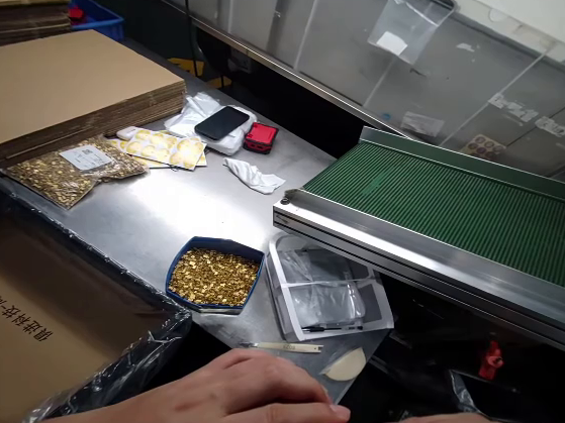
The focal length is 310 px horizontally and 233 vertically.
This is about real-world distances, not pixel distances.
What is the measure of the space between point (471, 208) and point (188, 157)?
2.171ft

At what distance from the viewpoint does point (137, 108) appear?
82.7 cm

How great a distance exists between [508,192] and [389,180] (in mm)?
238

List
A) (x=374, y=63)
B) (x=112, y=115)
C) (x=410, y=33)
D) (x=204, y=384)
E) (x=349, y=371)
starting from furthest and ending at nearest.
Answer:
(x=112, y=115)
(x=374, y=63)
(x=410, y=33)
(x=349, y=371)
(x=204, y=384)

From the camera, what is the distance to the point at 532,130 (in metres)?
0.617

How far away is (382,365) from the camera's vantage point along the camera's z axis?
3.534 feet

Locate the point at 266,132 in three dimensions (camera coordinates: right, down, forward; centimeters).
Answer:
(-4.2, -28.1, 88.5)

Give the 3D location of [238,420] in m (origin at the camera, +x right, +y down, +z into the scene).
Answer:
(-0.023, 0.144, 0.149)

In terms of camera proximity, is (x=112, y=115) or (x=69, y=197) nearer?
(x=69, y=197)

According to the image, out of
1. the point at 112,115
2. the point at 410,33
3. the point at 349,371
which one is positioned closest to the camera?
the point at 349,371

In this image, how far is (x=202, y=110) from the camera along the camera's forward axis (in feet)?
2.917

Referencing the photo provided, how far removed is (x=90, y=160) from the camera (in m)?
0.709

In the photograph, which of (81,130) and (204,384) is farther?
(81,130)

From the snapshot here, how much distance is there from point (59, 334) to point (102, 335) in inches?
2.93

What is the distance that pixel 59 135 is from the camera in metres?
0.718

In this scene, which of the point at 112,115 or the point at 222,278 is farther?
the point at 112,115

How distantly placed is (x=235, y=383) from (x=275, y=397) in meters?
0.025

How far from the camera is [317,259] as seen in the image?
690mm

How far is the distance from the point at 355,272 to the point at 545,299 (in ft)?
1.109

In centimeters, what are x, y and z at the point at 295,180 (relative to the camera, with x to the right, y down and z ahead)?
(3.7, -10.8, 86.6)

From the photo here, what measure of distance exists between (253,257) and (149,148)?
459 millimetres

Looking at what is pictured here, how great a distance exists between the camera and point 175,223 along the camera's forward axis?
147.0cm

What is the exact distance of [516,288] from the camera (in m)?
0.425
